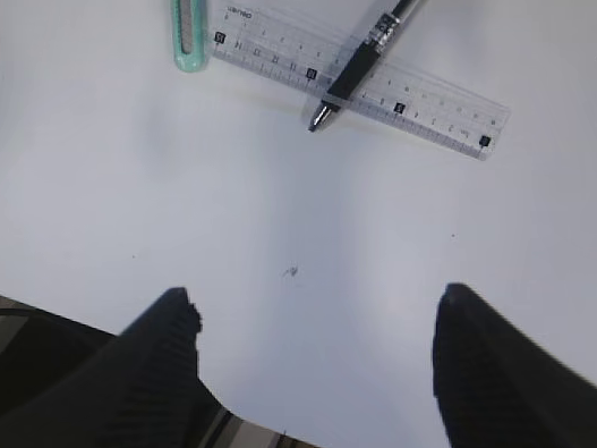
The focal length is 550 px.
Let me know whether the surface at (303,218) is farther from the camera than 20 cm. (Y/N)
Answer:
Y
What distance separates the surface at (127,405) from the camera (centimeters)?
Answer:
Roughly 8.2 cm
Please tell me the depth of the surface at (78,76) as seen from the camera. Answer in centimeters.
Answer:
Roughly 31.4 cm
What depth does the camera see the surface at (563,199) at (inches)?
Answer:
Roughly 11.7 in
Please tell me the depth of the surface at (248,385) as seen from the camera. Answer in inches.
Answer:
Roughly 13.5 in
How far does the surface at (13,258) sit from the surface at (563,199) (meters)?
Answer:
Roughly 0.318 m
